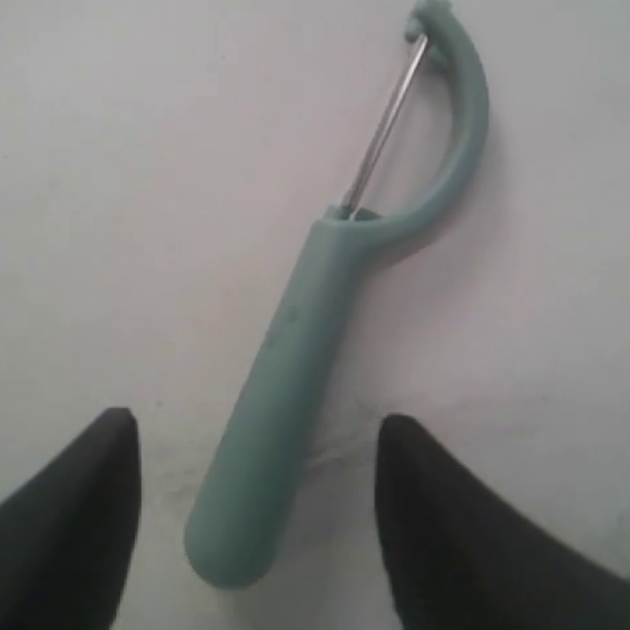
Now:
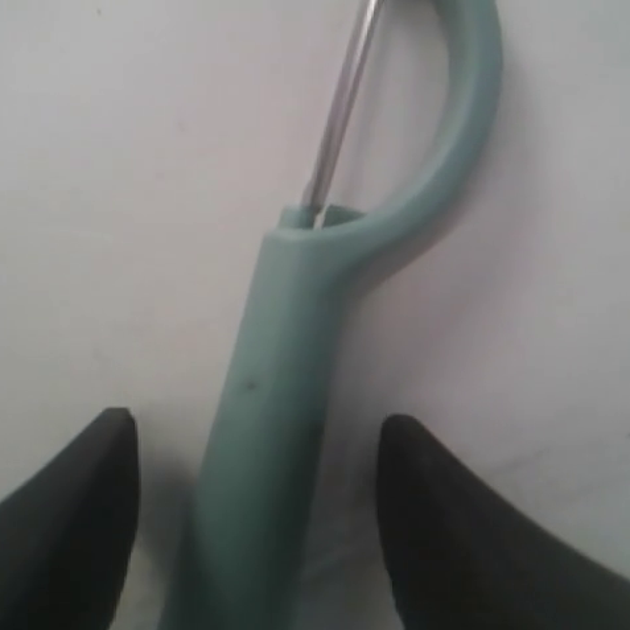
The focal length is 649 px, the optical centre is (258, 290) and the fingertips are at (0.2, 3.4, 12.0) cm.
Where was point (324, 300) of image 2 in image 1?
[349, 268]
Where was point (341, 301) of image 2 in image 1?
[360, 273]
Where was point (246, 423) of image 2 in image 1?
[286, 343]
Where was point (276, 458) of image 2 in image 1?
[304, 369]
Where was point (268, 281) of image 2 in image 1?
[313, 252]
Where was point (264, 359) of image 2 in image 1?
[305, 302]
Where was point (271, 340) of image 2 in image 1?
[311, 290]
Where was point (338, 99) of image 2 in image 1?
[376, 136]
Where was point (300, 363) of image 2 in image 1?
[328, 308]
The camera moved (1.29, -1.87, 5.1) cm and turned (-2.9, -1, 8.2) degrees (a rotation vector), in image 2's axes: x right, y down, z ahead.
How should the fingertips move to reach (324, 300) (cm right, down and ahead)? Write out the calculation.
Same point in image 1: (349, 268)
Lens distortion: small
Without the rotation = (349, 268) rotated by (2.9, 1, -8.2) degrees = (354, 221)
Shift in y = 221 − 300 = -79 px
Pixels from centre = 221 − 290 = -69 px
Depth = (focal length × move down − pixels from centre × move ahead) / shift = (649 × (-1.87) − (-69) × 5.1) / (-79) = (-1213.63 − (-351.9)) / (-79) = -861.73 / (-79) = 10.9 cm
Right of the camera = (x − centre x) × depth / focal length = (324 − 258) × 10.9 / 649 = 1.1 cm
Down from the camera = (y − centre y) × depth / focal length = (300 − 290) × 10.9 / 649 = 0.2 cm
Offset = (right, down, depth) − fingertips = (1.1, 0.2, 10.9) − (0.2, 3.4, 12.0) = (0.9, -3.2, -1.1) cm
Is that point where the fingertips would close? no
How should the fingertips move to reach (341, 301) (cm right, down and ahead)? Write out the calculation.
Same point in image 1: (360, 273)
Lens distortion: small
Without the rotation = (360, 273) rotated by (2.9, 1, -8.2) degrees = (366, 225)
Shift in y = 225 − 301 = -76 px
Pixels from centre = 225 − 290 = -65 px
Depth = (focal length × move down − pixels from centre × move ahead) / shift = (649 × (-1.87) − (-65) × 5.1) / (-76) = (-1213.63 − (-331.5)) / (-76) = -882.13 / (-76) = 11.6 cm
Right of the camera = (x − centre x) × depth / focal length = (341 − 258) × 11.6 / 649 = 1.5 cm
Down from the camera = (y − centre y) × depth / focal length = (301 − 290) × 11.6 / 649 = 0.2 cm
Offset = (right, down, depth) − fingertips = (1.5, 0.2, 11.6) − (0.2, 3.4, 12.0) = (1.3, -3.2, -0.4) cm
Is that point where the fingertips would close? no
